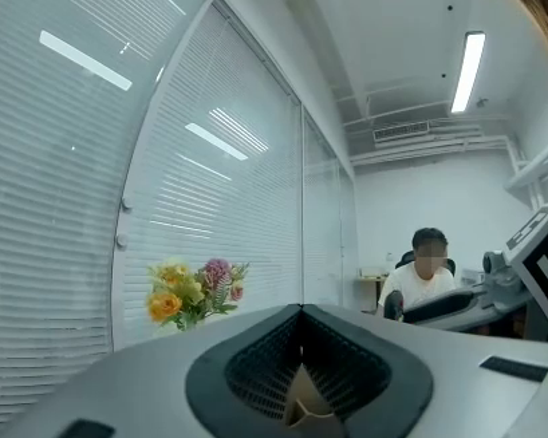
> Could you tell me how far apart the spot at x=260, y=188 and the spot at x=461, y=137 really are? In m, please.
3.34 m
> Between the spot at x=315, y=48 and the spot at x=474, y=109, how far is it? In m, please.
2.51 m
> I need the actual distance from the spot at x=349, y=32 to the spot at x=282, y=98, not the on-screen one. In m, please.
1.36 m
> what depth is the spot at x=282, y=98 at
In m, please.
1.31 m
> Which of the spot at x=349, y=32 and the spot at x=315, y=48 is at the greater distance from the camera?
the spot at x=315, y=48
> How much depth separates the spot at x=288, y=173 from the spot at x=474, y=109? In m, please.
0.59 m
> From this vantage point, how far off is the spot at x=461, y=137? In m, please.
2.19 m
